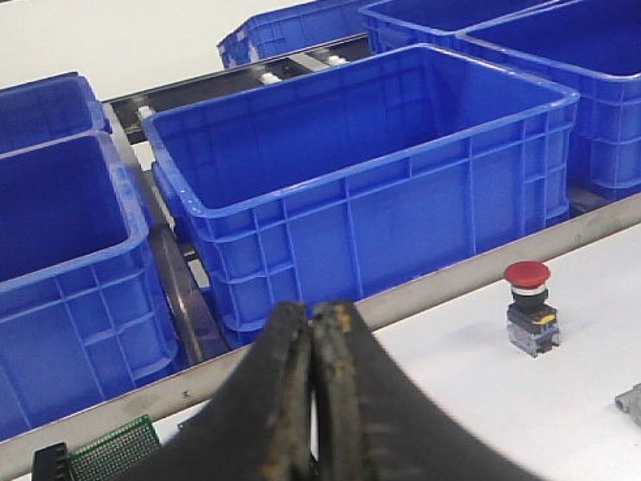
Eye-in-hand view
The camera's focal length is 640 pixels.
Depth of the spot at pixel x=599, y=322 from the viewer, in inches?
24 inches
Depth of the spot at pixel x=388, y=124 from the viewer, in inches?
37 inches
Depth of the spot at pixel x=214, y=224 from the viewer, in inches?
22 inches
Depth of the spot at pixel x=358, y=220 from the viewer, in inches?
25 inches
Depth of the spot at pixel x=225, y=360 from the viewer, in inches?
25 inches
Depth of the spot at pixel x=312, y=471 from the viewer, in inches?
10 inches
